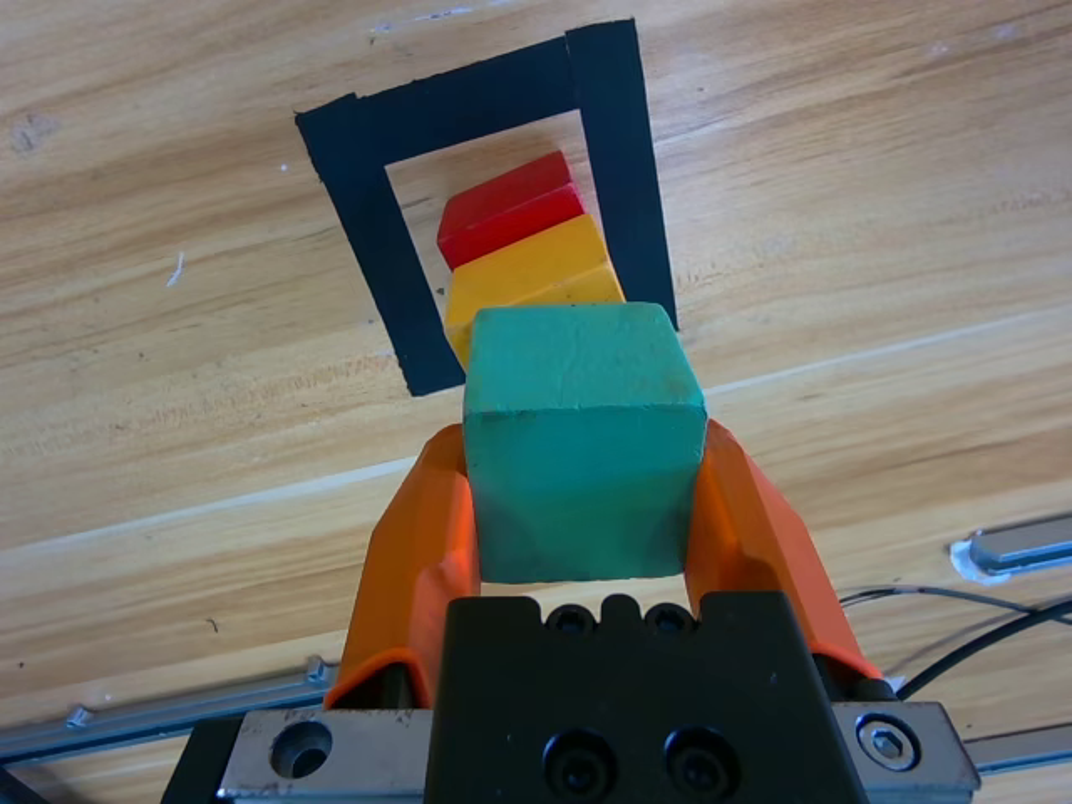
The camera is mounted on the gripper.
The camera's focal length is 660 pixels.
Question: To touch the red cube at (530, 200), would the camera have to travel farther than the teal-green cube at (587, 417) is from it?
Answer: yes

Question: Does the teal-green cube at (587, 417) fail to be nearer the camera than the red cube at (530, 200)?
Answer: no

